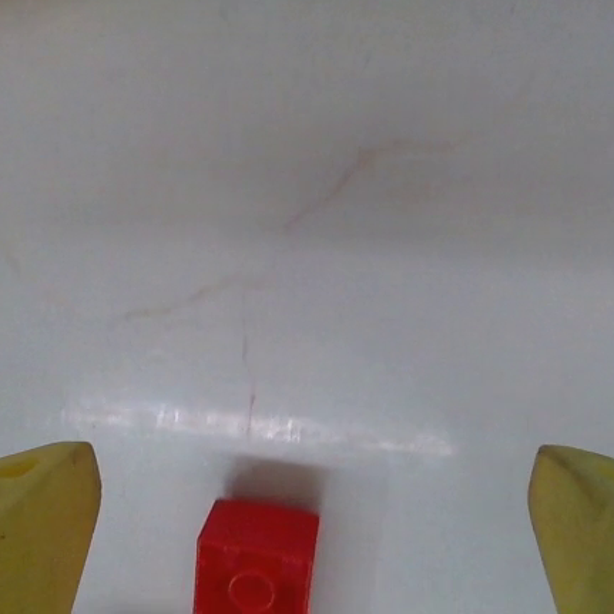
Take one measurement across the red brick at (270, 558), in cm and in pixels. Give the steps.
True span ≈ 3.2 cm
Edges: (197, 554), (314, 561)
Span in pixels = √((314 − 197)² + (561 − 554)²) = 117 px
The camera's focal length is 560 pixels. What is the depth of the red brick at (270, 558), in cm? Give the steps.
Distance from the camera = focal length × true span / span in pixels = 560 × 3.2 / 117 = 15.3 cm
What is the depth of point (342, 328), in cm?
15.5
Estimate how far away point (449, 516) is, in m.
0.16
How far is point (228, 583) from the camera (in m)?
0.15
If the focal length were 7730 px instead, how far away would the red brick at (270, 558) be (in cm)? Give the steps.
Distance from the camera = focal length × true span / span in pixels = 7730 × 3.2 / 117 = 211.4 cm
